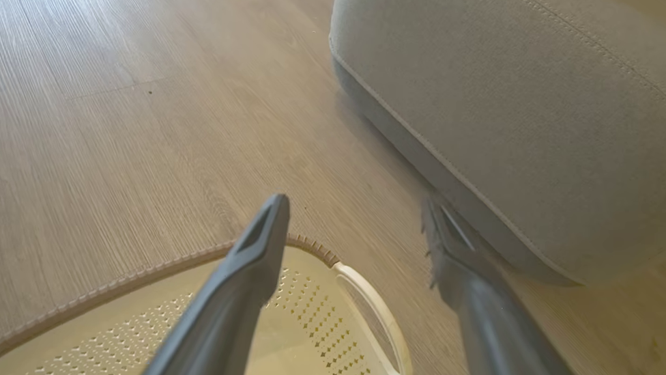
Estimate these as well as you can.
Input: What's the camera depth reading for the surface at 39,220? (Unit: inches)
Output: 17
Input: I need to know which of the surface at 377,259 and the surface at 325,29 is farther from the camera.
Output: surface at 325,29
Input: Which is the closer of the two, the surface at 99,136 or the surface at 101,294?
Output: surface at 101,294
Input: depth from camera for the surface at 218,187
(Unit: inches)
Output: 20
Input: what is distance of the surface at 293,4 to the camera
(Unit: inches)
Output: 33
